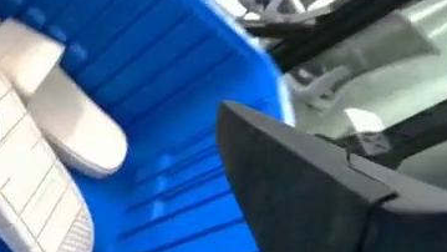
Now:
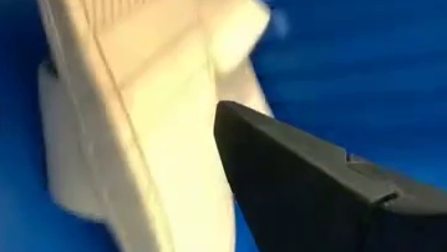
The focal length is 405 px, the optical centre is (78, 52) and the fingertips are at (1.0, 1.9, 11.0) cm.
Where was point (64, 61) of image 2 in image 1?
out of view
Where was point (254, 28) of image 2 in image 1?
[52, 58]
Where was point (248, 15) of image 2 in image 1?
[46, 52]
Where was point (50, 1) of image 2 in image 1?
out of view
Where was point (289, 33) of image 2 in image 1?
[88, 54]
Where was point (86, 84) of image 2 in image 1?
out of view
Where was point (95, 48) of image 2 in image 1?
out of view
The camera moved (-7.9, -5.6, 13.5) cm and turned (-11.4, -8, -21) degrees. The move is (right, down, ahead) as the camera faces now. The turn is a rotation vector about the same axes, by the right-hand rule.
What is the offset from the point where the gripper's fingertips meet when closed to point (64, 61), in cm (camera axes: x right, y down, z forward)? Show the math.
In image 1: out of view, so can't triangulate
Depth: about 15.1 cm
Right of the camera = (x - centre x) * depth / focal length = (64 - 78) * 15.1 / 405 = -0.5 cm
Down from the camera = (y - centre y) * depth / focal length = (61 - 52) * 15.1 / 405 = 0.3 cm
Offset = (right, down, depth) - fingertips = (-0.5, 0.3, 15.1) - (1.0, 1.9, 11.0) = (-1.5, -1.6, 4.1) cm
Would closing now pinch that exact spot? no
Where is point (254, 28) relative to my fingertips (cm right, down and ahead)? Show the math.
In image 1: (52, 58)
Lens distortion: small
With the camera's turn undone = (52, 58) rotated by (11.4, 8, 21) degrees = (122, -21)
Disparity in x = 122 - 254 = -132 px
Pixels from centre = 122 - 78 = 44 px
Depth = (focal length * move right - pixels from centre * move ahead) / disparity = (405 * (-7.9) - 44 * 13.5) / (-132) = (-3199.5 - 594) / (-132) = -3793.5 / (-132) = 28.7 cm
Right of the camera = (x - centre x) * depth / focal length = (254 - 78) * 28.7 / 405 = 12.5 cm
Down from the camera = (y - centre y) * depth / focal length = (28 - 52) * 28.7 / 405 = -1.7 cm
Offset = (right, down, depth) - fingertips = (12.5, -1.7, 28.7) - (1.0, 1.9, 11.0) = (11.5, -3.6, 17.7) cm
Would closing now pinch that exact spot? no
